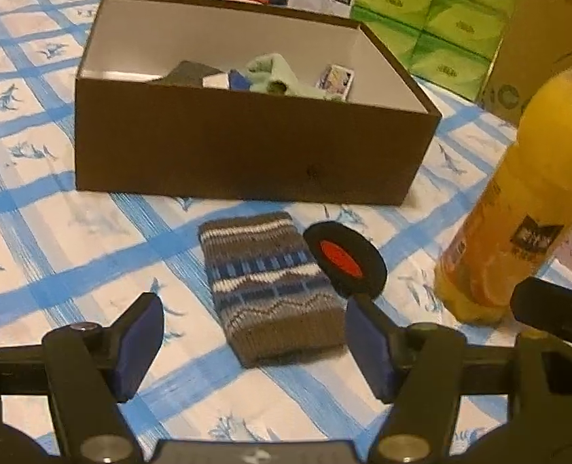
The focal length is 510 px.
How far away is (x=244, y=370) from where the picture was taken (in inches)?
13.93

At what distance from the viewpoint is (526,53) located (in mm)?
710

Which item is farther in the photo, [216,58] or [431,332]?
[216,58]

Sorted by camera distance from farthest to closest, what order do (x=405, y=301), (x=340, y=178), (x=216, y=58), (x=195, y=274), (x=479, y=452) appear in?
(x=216, y=58), (x=340, y=178), (x=405, y=301), (x=195, y=274), (x=479, y=452)

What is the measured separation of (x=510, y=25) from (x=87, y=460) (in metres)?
0.842

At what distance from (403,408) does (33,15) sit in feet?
2.801

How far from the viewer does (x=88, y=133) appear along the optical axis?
1.320 feet

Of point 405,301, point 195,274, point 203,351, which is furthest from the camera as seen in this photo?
point 405,301

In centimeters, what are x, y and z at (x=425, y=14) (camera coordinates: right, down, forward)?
(24.1, -36.1, 77.7)

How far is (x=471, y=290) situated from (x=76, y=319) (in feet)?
1.061

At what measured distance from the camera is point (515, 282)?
0.401m

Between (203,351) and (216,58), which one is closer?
(203,351)

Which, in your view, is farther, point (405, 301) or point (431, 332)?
point (405, 301)

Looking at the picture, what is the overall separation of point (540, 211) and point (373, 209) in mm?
201

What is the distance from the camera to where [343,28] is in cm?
63.3

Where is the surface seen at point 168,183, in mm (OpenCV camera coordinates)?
(-108, -44, 457)

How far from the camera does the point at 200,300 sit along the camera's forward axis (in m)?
0.390

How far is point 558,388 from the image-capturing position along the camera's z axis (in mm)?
82

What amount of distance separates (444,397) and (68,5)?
0.899m

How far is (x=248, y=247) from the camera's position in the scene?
41.9 cm

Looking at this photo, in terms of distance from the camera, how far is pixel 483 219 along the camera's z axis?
0.399 metres

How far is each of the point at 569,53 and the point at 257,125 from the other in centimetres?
54.2

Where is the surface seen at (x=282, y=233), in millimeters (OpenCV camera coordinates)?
(-3, 1, 439)
